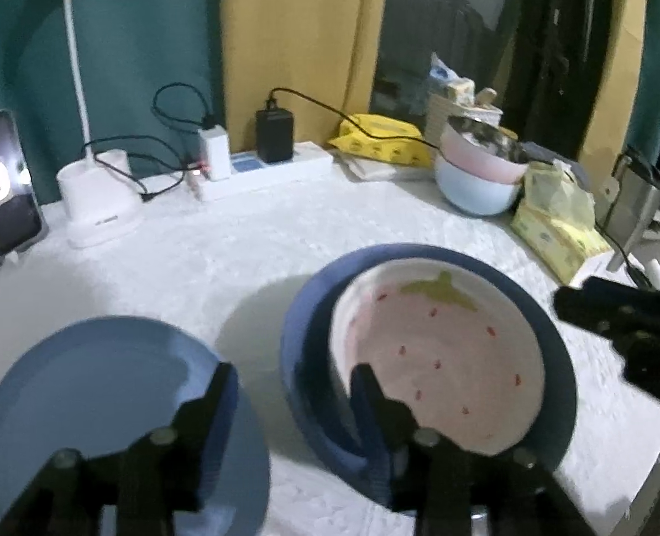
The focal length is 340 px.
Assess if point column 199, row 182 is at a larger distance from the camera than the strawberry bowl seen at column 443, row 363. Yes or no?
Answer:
Yes.
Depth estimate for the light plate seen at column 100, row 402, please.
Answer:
Roughly 17.2 cm.
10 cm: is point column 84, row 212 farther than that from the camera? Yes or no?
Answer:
Yes.
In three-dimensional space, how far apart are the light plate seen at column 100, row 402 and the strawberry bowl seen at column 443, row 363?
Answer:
Roughly 22.8 cm.
